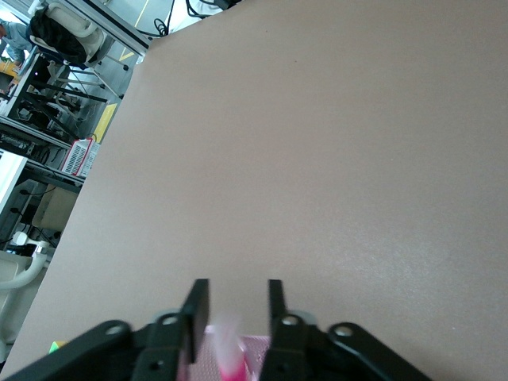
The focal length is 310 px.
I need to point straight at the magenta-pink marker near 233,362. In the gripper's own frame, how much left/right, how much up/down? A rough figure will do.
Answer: 1cm left, 9cm down.
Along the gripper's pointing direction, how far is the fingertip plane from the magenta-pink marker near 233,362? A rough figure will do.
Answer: Roughly 8cm.
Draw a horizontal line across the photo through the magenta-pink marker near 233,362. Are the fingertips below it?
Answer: No.
